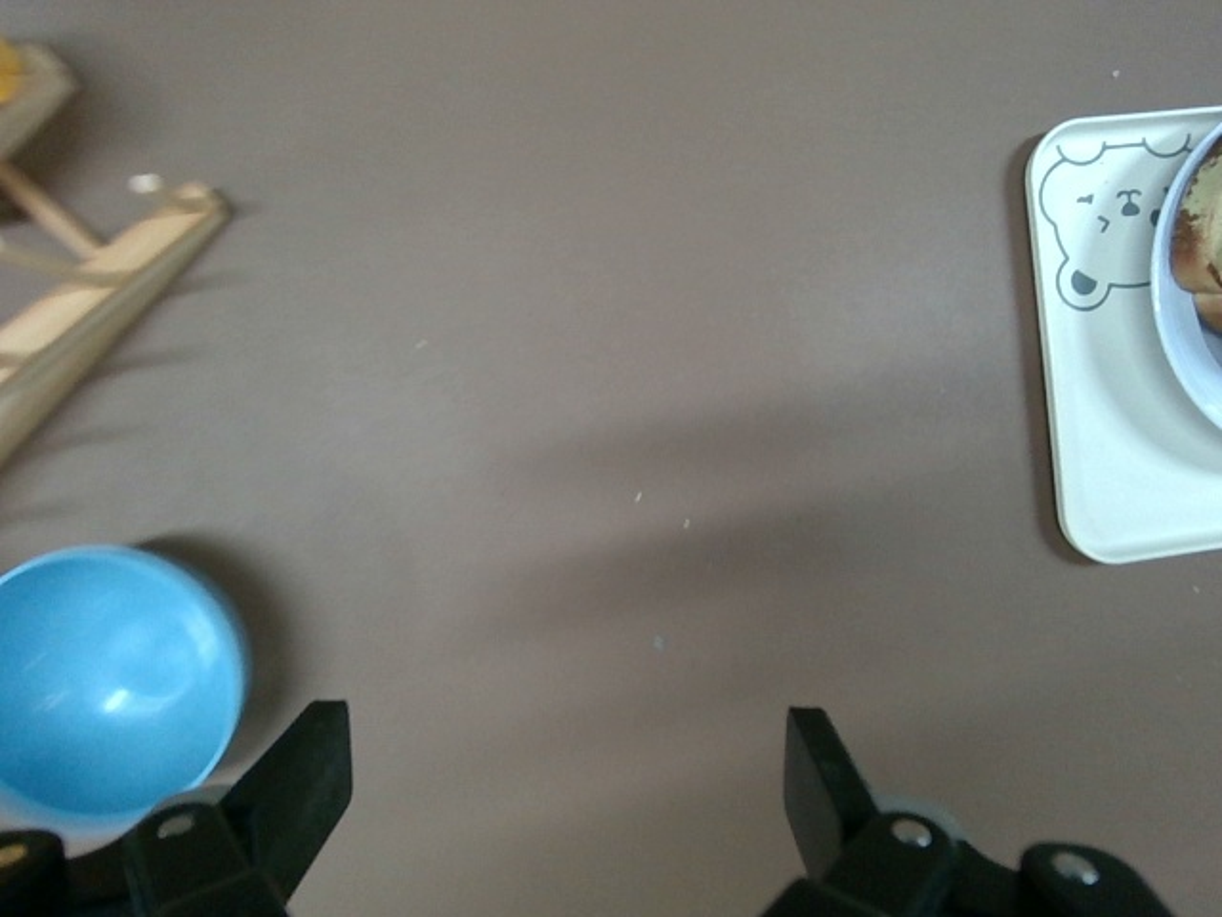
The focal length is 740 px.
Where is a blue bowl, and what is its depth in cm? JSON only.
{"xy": [125, 669], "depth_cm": 38.9}
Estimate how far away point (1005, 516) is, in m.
0.450
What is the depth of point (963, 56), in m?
0.439
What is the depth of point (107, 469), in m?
0.399
